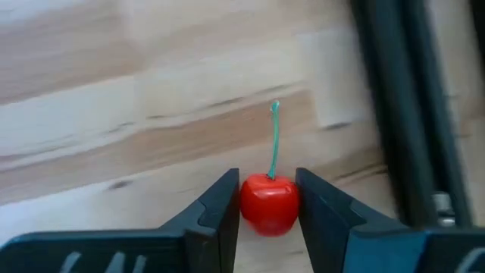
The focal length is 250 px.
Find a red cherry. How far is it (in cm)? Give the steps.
Position in the image: (270, 199)
Endpoints: (269, 177), (269, 236)
Size in the image = 236 - 177 = 59 px
Physical size ≈ 2.3 cm
Depth = focal length * physical size / size in the image = 250 * 2.3 / 59 = 9.7 cm
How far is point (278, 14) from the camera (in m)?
0.116
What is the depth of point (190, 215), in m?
0.065
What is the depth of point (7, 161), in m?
0.113
